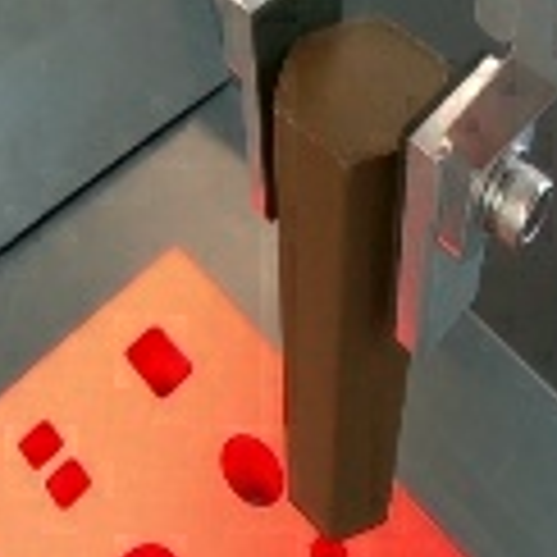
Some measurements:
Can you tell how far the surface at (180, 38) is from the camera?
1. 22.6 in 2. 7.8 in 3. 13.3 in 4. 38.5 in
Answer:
1
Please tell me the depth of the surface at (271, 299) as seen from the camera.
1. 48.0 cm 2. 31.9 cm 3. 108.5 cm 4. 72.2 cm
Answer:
1
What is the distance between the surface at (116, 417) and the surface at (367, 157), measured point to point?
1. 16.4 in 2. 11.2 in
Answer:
2
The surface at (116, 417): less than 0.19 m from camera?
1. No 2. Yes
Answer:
1
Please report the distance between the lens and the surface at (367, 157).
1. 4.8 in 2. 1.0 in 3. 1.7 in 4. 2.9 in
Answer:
1
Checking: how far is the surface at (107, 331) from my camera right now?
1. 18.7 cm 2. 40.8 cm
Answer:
2
